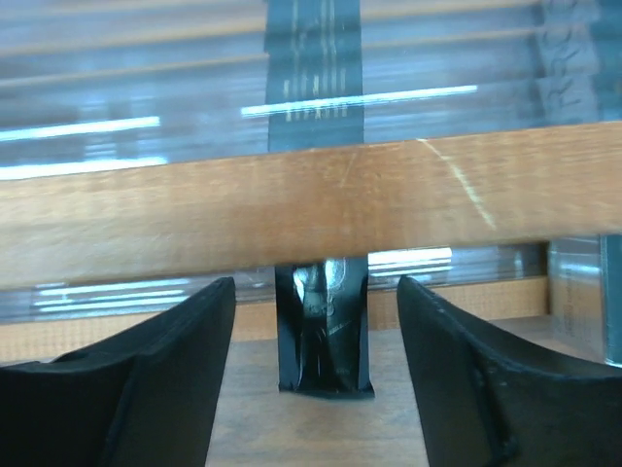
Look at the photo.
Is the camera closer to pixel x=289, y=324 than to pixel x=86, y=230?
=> no
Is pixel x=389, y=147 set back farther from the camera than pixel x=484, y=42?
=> no
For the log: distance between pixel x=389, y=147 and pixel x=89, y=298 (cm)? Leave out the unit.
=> 21.2
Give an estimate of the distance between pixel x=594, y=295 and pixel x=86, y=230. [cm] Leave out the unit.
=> 18.1
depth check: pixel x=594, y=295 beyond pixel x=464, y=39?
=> no
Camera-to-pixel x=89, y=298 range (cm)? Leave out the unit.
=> 21.5
